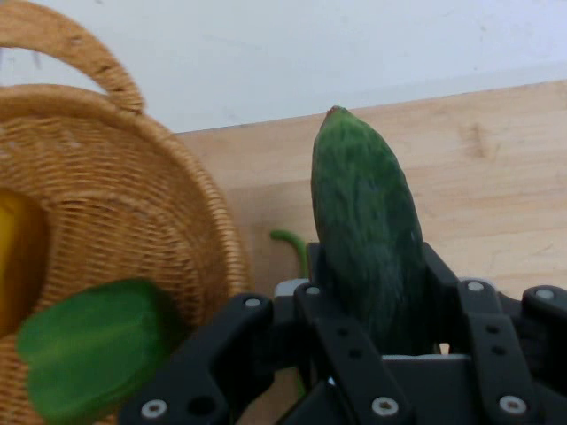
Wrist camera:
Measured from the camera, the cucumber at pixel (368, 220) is 16.1 centimeters away.
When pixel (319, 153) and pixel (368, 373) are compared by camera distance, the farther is pixel (319, 153).
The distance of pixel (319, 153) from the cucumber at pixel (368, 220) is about 3.3 centimeters.
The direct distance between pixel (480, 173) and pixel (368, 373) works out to 24.6 centimeters.
